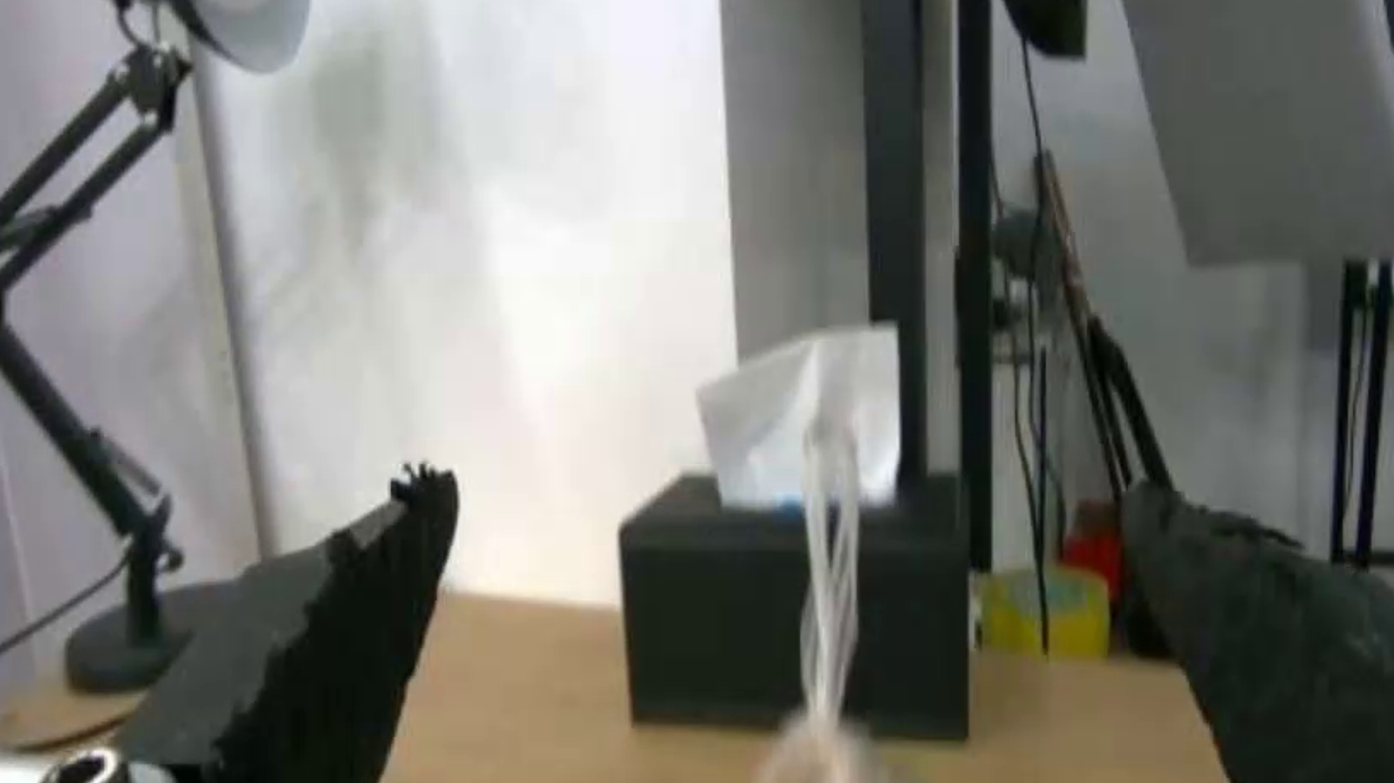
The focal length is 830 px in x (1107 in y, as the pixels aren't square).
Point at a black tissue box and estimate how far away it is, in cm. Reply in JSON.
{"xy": [715, 579], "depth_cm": 47.8}
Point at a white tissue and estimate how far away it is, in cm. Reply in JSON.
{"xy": [835, 374], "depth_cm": 50.5}
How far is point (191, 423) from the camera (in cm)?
81.5
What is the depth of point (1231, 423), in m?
2.37
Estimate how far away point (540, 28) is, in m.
0.65
